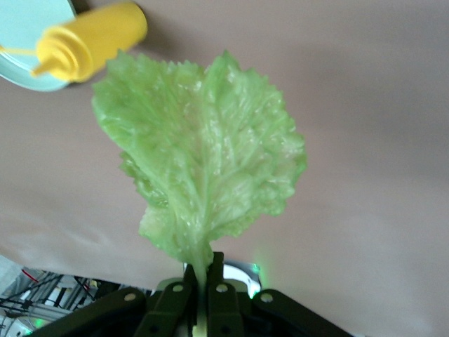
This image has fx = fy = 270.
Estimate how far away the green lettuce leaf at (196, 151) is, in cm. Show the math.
Actual span: about 8.7 cm
Edge pixels: (131, 176), (289, 116)
Span in the image = sqrt((289 - 131)^2 + (176 - 116)^2) = 169 px
Depth = focal length * actual span / span in the image = 270 * 8.7 / 169 = 13.9 cm
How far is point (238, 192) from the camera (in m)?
0.132
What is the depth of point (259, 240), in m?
0.596
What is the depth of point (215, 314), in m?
0.093
